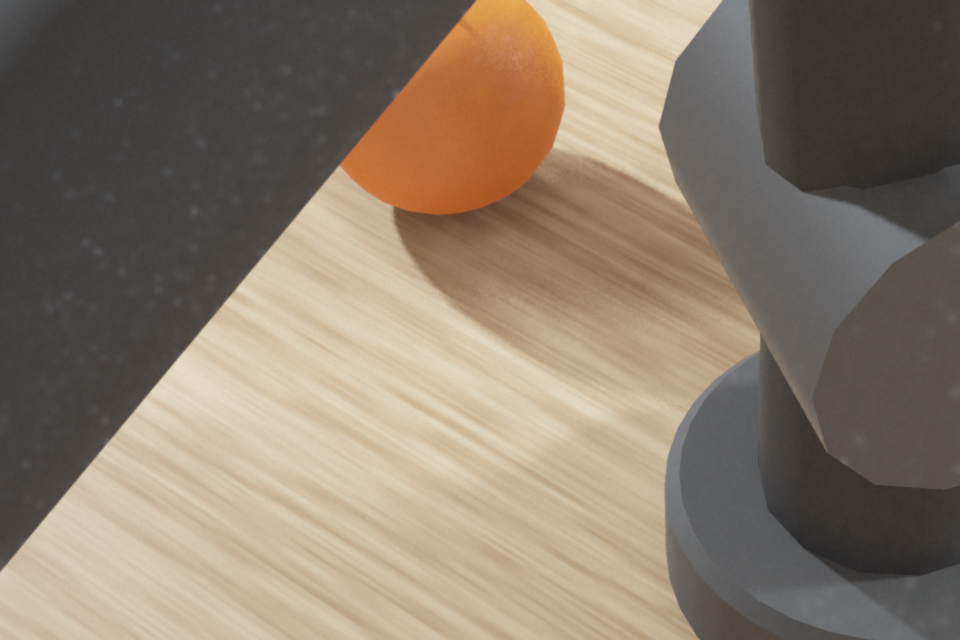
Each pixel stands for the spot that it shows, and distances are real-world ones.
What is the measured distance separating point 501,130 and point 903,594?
203 mm

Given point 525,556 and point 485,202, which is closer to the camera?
point 525,556

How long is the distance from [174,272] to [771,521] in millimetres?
300

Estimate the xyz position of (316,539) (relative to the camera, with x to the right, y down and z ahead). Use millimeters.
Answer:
(-46, 62, 761)

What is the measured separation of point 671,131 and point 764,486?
4.15 inches

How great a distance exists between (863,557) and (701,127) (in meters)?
0.123

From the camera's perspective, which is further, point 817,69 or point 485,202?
point 485,202

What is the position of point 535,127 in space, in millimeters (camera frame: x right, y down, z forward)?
(17, -59, 818)

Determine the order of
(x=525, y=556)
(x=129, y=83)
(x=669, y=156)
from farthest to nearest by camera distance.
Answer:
(x=525, y=556), (x=669, y=156), (x=129, y=83)

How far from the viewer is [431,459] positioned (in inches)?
30.70

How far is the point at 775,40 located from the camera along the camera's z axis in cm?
59.1

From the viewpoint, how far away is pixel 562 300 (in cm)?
82.3

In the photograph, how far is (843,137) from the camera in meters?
0.593

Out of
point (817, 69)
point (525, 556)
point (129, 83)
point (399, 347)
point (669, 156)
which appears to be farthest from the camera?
point (399, 347)

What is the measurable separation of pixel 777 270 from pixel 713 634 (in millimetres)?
133

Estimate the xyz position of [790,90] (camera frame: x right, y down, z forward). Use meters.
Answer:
(0.069, -0.051, 0.595)

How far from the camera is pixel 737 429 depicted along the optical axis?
733mm

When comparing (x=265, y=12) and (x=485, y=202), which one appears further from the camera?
(x=485, y=202)

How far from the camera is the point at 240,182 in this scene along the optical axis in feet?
1.458

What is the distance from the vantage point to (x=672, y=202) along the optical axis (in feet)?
2.791

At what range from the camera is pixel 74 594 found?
0.752 m

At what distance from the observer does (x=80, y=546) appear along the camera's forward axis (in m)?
0.765

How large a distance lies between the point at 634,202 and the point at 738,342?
0.070 meters
